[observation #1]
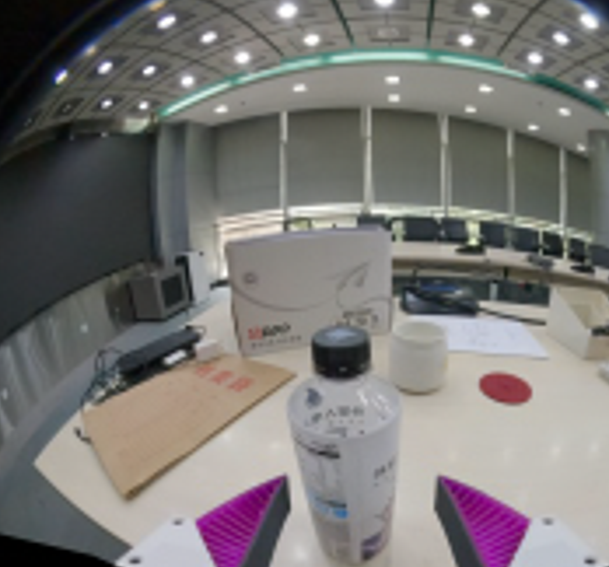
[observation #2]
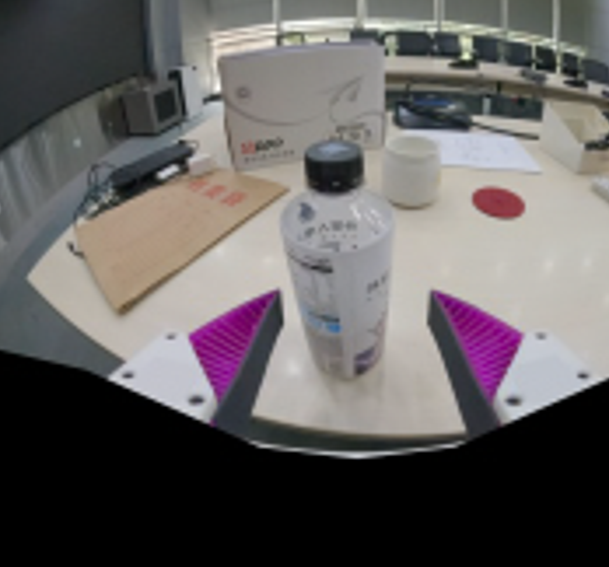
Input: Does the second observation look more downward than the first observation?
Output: yes
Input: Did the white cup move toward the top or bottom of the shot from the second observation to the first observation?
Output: bottom
